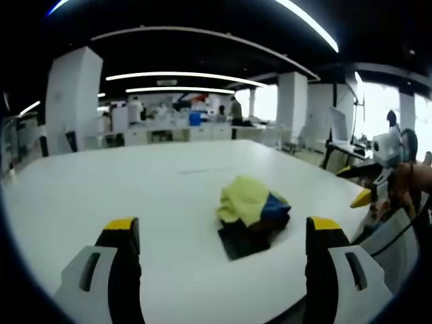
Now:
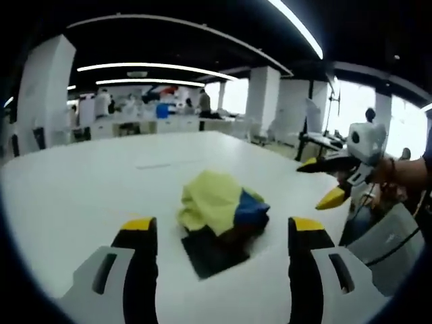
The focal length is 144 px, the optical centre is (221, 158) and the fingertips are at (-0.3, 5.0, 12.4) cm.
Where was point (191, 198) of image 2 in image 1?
[228, 198]
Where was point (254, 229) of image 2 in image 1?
[277, 225]
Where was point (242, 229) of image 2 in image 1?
[267, 223]
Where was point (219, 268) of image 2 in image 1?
[245, 253]
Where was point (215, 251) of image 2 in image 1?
[243, 240]
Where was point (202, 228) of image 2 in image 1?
[236, 221]
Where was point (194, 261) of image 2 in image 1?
[226, 247]
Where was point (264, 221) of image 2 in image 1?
[286, 219]
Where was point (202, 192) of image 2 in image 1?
[237, 193]
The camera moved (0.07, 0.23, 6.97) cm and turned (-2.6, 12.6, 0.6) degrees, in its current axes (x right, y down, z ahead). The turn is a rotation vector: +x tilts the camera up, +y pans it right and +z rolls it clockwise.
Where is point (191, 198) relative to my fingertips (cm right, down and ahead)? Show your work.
In image 1: (228, 198)
Lens distortion: small
Corrected for the turn = (228, 198) rotated by (2.6, -12.6, -0.6) degrees = (197, 192)
Shift in x = 197 - 191 = 6 px, too small to triangulate
Depth ~ 28.2 cm
Right of the camera ~ -6.1 cm
Down from the camera ~ 8.1 cm
From the fingertips = (right, down, depth) - fingertips = (-6.1, 8.1, 28.2) - (-0.3, 5.0, 12.4) = (-5.8, 3.1, 15.8) cm
Would closing now pinch that exact spot? no
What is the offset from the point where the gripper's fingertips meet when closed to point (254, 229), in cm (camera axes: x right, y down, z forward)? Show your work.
In image 1: (277, 225)
Lens distortion: too large to triangulate
Depth ~ 24.8 cm
Right of the camera ~ 6.5 cm
Down from the camera ~ 13.7 cm
From the fingertips = (right, down, depth) - fingertips = (6.5, 13.7, 24.8) - (-0.3, 5.0, 12.4) = (6.8, 8.7, 12.4) cm
Would closing now pinch that exact spot? no
